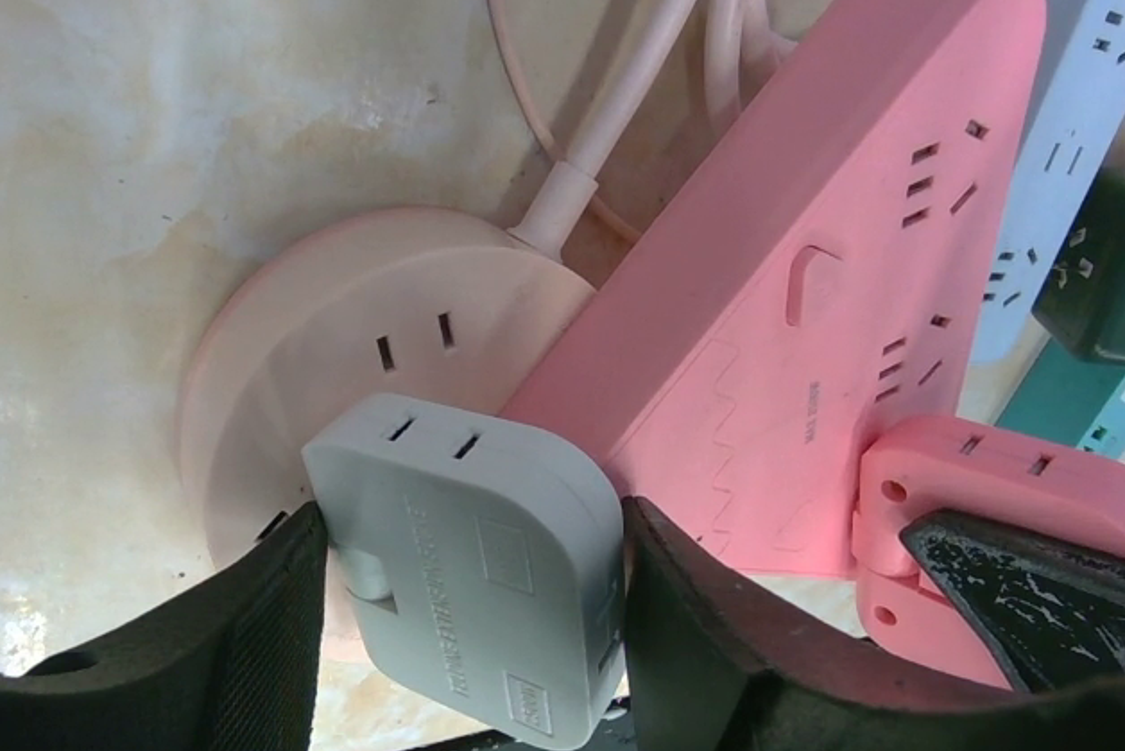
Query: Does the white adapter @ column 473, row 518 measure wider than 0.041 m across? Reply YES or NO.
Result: YES
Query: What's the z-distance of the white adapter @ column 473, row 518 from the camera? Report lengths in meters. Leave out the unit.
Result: 0.12
